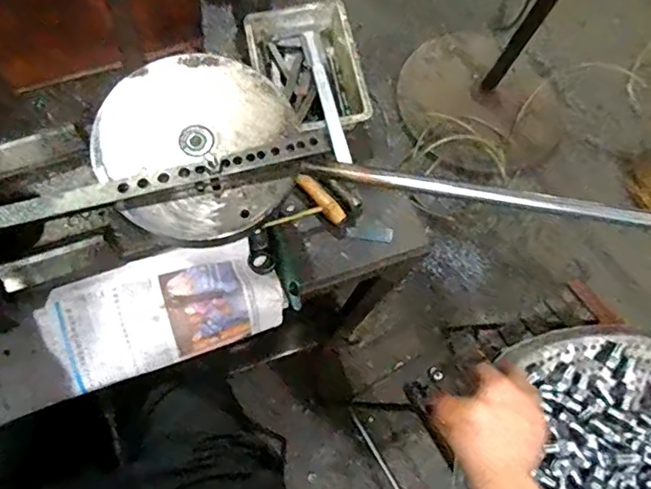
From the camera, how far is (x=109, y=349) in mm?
530

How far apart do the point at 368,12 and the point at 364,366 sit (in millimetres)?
1226

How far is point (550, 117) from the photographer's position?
5.031ft

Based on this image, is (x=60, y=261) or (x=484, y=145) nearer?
(x=60, y=261)

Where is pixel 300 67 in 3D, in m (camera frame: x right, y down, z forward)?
(-0.035, -0.218, 0.670)

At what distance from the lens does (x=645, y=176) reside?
1.565 meters

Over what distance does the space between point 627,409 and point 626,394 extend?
0.016 metres

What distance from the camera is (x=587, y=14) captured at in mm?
1739

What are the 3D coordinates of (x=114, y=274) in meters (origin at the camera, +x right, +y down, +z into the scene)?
(-0.220, 0.031, 0.530)

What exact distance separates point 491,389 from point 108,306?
0.372m

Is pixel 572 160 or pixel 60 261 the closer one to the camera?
pixel 60 261

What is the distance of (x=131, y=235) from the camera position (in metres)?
0.475

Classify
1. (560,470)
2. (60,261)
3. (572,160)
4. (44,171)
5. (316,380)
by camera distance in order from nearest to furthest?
(60,261), (44,171), (560,470), (316,380), (572,160)

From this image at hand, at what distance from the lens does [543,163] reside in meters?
1.566

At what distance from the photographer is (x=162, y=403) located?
571mm

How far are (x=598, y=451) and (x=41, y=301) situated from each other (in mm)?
610

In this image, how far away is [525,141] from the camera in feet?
5.084

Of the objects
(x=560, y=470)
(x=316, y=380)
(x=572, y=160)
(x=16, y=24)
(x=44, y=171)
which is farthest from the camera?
(x=572, y=160)

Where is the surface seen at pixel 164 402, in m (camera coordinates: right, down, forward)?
(-0.180, 0.175, 0.571)

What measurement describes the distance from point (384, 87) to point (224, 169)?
1.465m

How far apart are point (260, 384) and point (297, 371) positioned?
0.309 ft

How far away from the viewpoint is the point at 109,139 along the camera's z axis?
18.56 inches

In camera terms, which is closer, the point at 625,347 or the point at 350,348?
the point at 625,347
